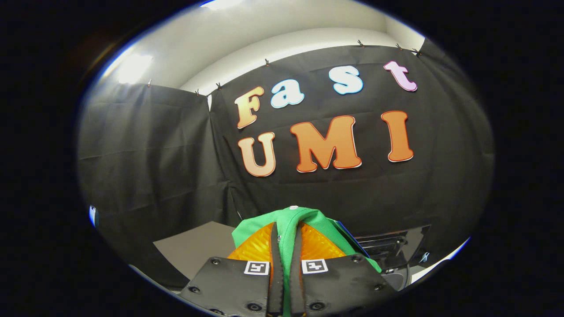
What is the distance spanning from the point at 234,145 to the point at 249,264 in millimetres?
1297

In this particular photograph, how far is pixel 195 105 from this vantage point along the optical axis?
3.964ft

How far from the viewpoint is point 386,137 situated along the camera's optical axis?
0.72 metres

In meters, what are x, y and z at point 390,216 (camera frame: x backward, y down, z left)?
(-0.691, 0.389, -0.673)

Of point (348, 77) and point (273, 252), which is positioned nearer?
point (273, 252)

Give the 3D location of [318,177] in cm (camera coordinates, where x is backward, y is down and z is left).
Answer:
(-91.3, 9.6, -21.1)

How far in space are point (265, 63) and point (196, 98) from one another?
879 mm

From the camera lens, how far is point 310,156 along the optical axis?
933 mm

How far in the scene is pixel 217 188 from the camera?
116.2 centimetres

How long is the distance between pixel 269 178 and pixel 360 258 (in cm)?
104.4

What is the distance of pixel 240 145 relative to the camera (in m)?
1.20

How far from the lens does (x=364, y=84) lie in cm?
74.5

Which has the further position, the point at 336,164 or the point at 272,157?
the point at 272,157

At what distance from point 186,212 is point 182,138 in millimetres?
721

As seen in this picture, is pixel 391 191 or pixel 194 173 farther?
pixel 194 173

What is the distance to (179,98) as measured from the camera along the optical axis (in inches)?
40.28

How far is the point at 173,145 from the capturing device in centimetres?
92.1

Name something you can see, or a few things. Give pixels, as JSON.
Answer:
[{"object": "green garment", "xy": [288, 228]}]
